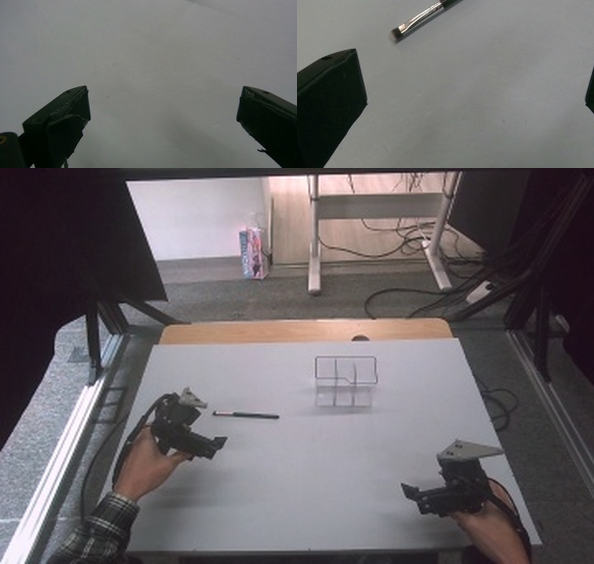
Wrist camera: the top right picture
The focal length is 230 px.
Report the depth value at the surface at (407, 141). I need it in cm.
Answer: 16.6 cm
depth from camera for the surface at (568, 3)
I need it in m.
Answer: 0.175 m
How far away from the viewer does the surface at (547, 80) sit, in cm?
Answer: 16.4 cm
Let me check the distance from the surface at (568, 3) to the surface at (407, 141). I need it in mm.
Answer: 168 mm
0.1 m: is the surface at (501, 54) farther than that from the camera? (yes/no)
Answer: yes
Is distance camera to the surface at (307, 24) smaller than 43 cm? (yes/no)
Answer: yes
